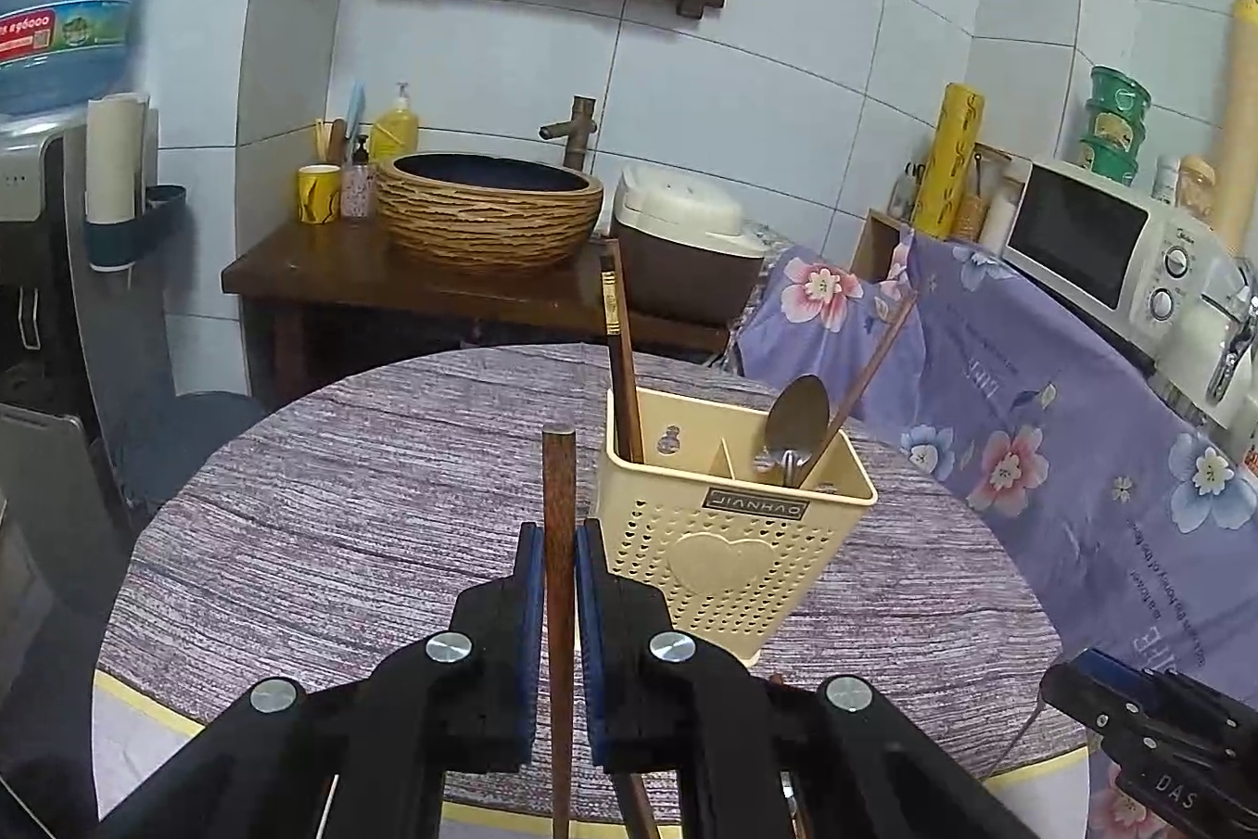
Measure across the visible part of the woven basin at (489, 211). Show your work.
Physical size ≈ 35.0 cm
Opposite edges: (375, 209), (596, 219)
Size in pixels = sqrt((596 - 375)^2 + (219 - 209)^2) = 221 px
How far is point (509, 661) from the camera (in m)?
0.077
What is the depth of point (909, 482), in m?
0.538
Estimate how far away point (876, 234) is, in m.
1.201
